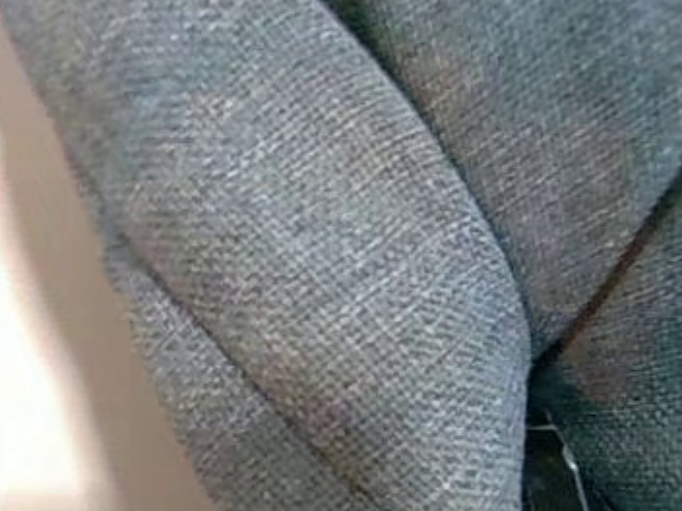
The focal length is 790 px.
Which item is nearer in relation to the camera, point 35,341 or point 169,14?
point 169,14

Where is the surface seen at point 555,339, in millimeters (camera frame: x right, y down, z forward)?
(22, 8, 78)

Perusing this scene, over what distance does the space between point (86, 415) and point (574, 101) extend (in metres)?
0.118

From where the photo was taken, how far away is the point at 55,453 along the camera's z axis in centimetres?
14.8

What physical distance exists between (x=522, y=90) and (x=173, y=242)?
32 millimetres

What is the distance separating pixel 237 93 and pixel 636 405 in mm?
47

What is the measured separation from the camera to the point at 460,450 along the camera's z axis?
61mm

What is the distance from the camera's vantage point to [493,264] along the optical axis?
69 mm

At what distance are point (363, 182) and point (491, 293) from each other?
1.4 centimetres

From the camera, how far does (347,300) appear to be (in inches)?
2.47

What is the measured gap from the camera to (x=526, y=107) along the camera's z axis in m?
0.069

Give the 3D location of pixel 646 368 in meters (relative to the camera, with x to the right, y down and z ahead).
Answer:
(0.029, 0.011, 0.072)

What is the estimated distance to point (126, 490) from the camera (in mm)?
144

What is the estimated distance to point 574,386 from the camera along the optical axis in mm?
78

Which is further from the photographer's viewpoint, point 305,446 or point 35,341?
point 35,341

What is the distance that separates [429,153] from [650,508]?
0.041 metres

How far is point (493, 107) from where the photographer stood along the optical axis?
0.070 metres

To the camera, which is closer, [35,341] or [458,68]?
[458,68]

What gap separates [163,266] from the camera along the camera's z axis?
0.221 feet

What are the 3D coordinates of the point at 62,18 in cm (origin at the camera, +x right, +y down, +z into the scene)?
(-2.5, -2.2, 7.6)
